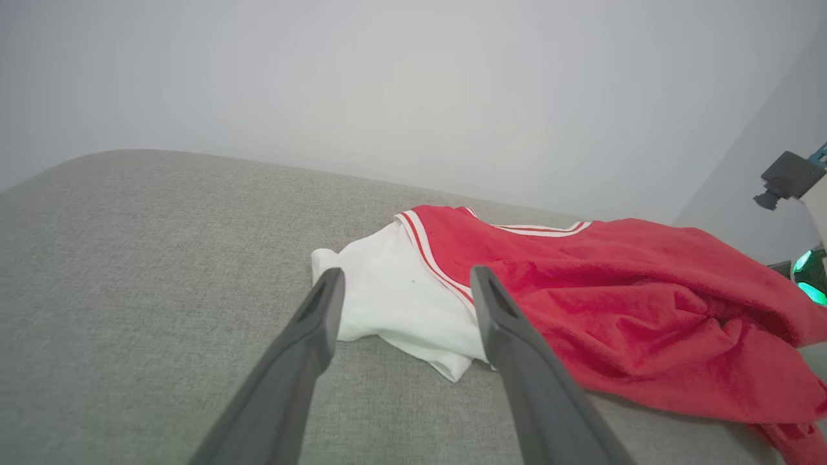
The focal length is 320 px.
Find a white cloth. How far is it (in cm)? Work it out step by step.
Pixel: (400, 307)
Endpoints: (355, 340), (435, 277)
Apparent size = √((435 - 355)² + (340 - 277)²) = 102 px
Physical size ≈ 6.3 cm
Distance from the camera = focal length · physical size / apparent size = 320 · 6.3 / 102 = 19.8 cm
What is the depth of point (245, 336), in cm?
18.0
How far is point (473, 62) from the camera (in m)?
0.445
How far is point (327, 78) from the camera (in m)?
0.442
